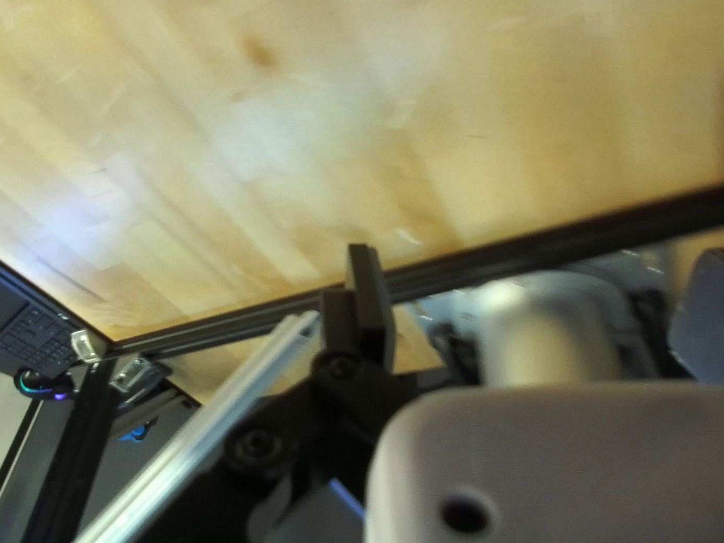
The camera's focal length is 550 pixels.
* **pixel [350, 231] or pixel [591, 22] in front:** pixel [591, 22]
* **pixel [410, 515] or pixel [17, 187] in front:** pixel [410, 515]
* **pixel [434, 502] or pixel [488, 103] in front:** pixel [434, 502]
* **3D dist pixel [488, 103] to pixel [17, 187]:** 322 millimetres
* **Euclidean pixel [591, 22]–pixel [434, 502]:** 276 millimetres
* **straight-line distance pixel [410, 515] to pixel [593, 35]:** 282 millimetres
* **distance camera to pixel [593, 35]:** 286 millimetres
